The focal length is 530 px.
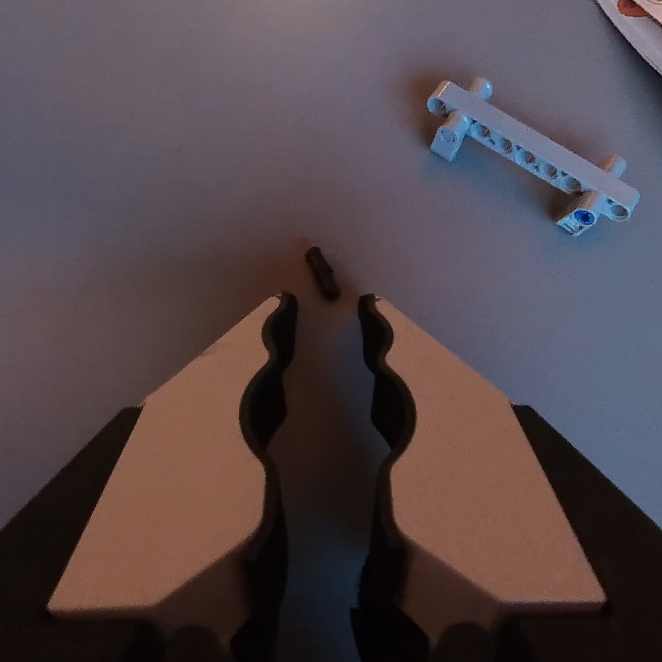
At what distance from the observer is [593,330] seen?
162mm

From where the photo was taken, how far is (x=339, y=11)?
0.195m

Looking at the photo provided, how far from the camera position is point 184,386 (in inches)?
3.94

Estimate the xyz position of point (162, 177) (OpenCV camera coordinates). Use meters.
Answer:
(-0.052, -0.047, 0.167)

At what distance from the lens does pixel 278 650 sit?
0.127m

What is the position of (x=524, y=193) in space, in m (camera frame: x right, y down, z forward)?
(0.064, -0.045, 0.176)

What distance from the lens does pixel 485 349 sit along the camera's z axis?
0.516 ft

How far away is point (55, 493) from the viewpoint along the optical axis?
78 mm

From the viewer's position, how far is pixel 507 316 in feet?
0.530

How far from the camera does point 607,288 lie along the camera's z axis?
16.7 cm

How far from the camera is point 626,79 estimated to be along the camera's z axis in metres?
0.195

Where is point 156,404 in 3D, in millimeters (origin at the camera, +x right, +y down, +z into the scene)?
(-31, 13, 96)
